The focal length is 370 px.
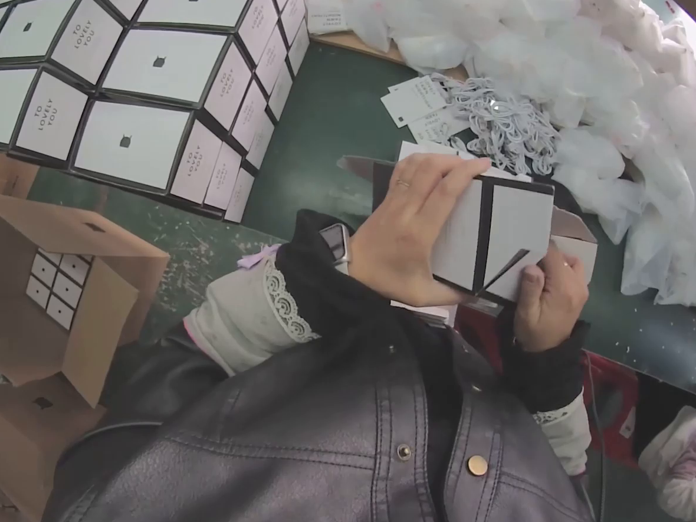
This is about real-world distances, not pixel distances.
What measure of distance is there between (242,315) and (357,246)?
4.26 inches

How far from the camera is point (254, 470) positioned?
153 mm

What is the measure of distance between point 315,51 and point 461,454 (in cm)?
62.9

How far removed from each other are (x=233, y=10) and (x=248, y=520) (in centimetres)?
42.7

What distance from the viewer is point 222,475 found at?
5.70 inches

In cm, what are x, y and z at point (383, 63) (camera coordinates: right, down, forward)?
(7.3, -34.4, 57.2)

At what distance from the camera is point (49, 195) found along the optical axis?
4.096 feet

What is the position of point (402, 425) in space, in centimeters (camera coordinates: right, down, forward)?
(3.6, 9.9, 20.4)

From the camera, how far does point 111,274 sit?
2.528 feet

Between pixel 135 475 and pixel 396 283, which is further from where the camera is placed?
pixel 396 283

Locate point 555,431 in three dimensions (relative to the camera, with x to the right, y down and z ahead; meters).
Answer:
(0.201, 0.156, 0.275)

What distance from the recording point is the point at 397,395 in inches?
8.78

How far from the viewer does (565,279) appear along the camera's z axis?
257 mm

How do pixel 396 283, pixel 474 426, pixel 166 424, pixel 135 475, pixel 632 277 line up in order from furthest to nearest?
pixel 632 277 → pixel 396 283 → pixel 474 426 → pixel 166 424 → pixel 135 475

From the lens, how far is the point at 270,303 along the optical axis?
10.96 inches

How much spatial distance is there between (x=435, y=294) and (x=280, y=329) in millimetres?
123

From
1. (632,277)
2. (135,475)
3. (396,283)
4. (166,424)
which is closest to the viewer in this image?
(135,475)

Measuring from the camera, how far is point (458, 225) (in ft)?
0.818

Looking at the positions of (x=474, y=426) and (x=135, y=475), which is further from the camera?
(x=474, y=426)

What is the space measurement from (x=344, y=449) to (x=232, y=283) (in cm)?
18.5

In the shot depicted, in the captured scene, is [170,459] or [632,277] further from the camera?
[632,277]

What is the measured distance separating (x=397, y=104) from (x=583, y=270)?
0.411 m

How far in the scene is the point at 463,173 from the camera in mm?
232
